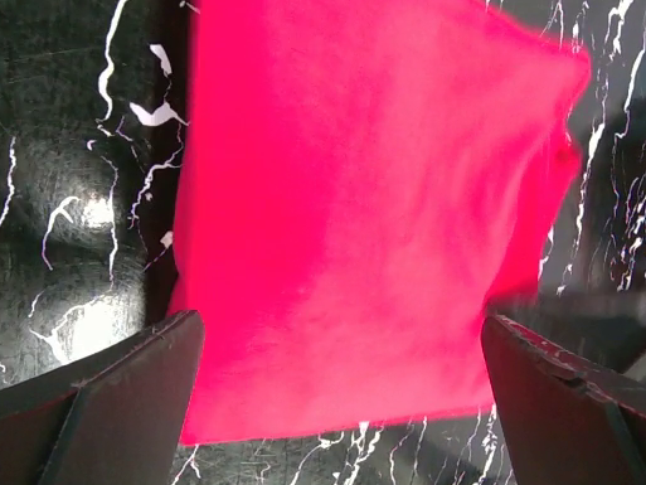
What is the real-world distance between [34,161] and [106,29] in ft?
0.170

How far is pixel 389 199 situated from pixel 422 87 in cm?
5.7

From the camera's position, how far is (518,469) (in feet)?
0.377

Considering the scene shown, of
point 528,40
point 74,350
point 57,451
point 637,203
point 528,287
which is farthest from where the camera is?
point 637,203

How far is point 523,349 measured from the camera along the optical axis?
0.371ft

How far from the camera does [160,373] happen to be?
117 millimetres

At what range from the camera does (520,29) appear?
29.2cm

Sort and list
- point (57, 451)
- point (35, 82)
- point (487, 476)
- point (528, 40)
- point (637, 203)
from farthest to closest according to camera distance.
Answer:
point (637, 203) → point (487, 476) → point (528, 40) → point (35, 82) → point (57, 451)

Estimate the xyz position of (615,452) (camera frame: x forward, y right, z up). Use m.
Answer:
(0.073, 0.046, -0.033)

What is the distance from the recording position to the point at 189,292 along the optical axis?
0.200 meters

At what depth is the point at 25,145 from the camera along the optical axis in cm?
16.9

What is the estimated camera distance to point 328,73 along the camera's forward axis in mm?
210

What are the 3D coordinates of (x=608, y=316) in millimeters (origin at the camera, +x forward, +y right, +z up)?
(262, 159, -41)

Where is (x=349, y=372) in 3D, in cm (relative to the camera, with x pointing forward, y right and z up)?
(25.4, 1.4, -6.8)

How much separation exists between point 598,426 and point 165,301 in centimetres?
16.9

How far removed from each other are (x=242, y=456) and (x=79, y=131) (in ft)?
0.541

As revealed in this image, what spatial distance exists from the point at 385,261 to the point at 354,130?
6.9 cm

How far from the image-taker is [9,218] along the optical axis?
0.170m

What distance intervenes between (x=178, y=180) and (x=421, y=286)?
0.140 m

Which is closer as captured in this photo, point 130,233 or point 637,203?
point 130,233

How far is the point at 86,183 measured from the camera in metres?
0.181

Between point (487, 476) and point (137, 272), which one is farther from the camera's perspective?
point (487, 476)

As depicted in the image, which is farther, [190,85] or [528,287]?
[528,287]
